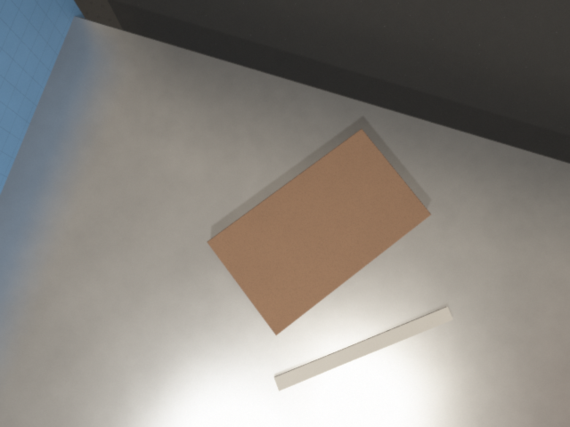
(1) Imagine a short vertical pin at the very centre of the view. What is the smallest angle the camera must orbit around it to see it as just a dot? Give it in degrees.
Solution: 10°
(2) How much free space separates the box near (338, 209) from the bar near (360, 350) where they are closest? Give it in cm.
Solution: 3.9 centimeters
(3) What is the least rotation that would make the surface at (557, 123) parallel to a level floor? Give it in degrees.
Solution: 90°
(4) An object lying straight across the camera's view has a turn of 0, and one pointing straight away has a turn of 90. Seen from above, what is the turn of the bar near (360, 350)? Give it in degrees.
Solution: 21°
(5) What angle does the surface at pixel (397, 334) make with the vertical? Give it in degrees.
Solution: 90°
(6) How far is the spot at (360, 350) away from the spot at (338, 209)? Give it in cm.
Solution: 14.5 centimeters
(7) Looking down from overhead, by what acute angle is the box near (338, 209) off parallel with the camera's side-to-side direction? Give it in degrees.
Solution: 37°
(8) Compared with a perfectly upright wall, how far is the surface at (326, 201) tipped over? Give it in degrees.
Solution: 90°
